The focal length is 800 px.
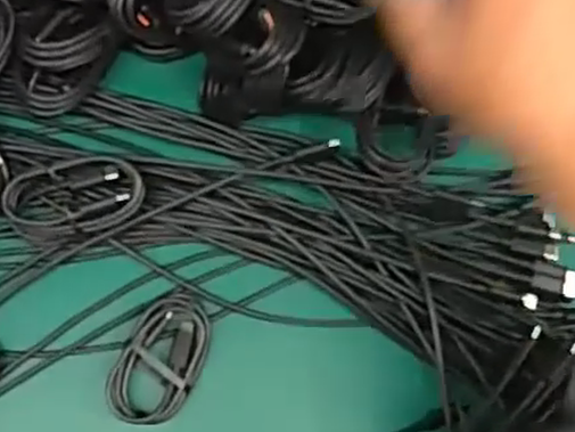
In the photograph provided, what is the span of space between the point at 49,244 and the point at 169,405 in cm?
11.1

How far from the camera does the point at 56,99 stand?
439 millimetres

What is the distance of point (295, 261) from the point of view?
1.433 ft

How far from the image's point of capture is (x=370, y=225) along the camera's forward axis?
1.498ft

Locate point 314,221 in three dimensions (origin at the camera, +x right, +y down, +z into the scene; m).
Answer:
(0.015, 0.004, 0.452)

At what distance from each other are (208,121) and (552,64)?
9.09 inches

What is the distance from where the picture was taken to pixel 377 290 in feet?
1.44

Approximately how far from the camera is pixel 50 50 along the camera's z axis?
0.43 meters

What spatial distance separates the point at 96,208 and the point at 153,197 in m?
0.03

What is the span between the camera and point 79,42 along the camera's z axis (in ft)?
1.44

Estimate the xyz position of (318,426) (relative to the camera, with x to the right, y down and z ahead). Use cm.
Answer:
(1.9, 13.2, 48.9)

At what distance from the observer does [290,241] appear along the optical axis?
42.8cm

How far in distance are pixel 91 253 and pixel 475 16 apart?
0.833 feet

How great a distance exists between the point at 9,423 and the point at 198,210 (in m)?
0.19

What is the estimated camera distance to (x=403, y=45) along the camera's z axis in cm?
30.6

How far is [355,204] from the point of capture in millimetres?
453

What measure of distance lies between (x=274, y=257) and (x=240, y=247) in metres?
0.02

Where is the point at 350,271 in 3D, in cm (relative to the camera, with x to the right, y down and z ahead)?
(3.4, 3.1, 43.9)
